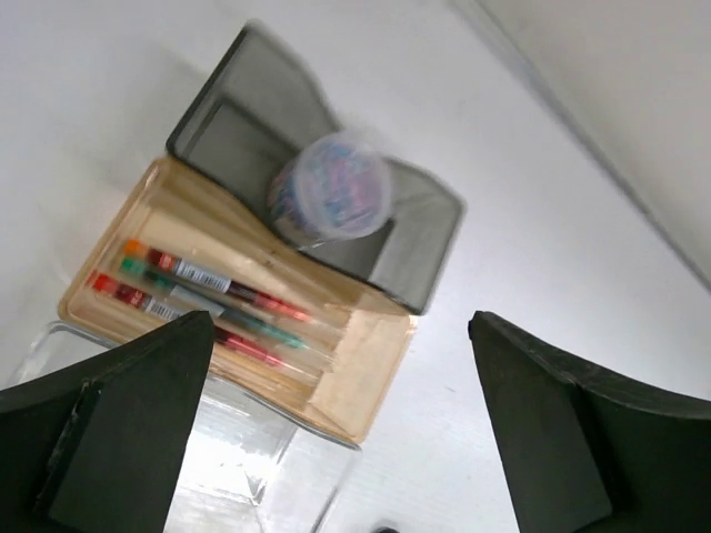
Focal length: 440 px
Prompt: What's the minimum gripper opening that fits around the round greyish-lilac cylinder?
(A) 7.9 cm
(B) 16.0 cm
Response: A

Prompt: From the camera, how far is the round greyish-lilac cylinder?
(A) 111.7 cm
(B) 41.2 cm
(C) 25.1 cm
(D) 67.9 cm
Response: C

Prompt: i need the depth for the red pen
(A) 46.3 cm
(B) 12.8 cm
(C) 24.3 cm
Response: C

